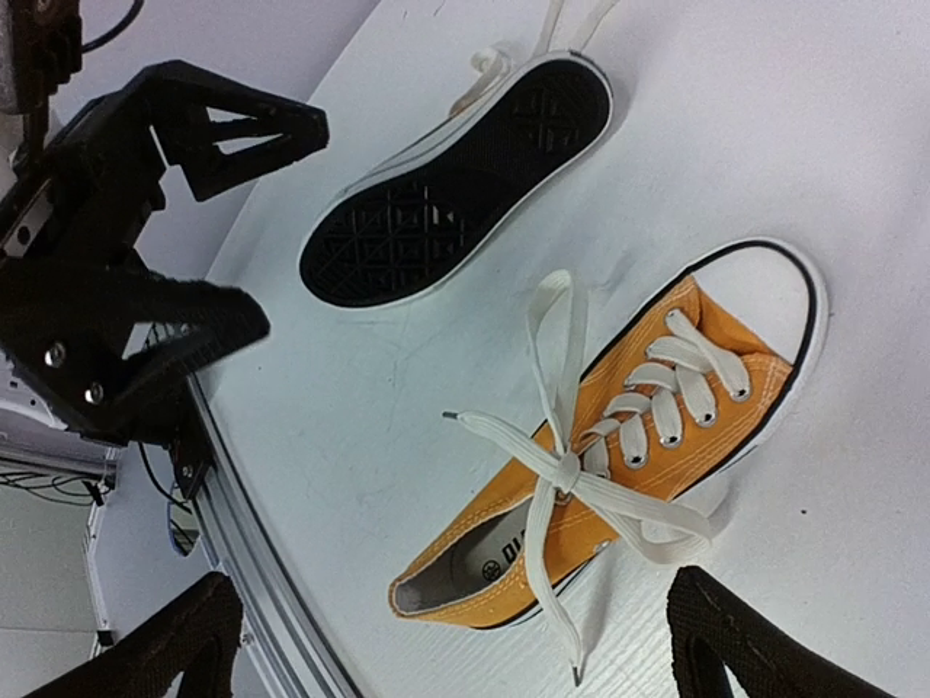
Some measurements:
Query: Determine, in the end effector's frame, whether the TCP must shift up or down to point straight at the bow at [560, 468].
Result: down
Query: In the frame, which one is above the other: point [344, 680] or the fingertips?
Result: the fingertips
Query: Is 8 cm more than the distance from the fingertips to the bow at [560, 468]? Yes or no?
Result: no
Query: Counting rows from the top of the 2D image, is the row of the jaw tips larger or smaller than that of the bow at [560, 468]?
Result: larger
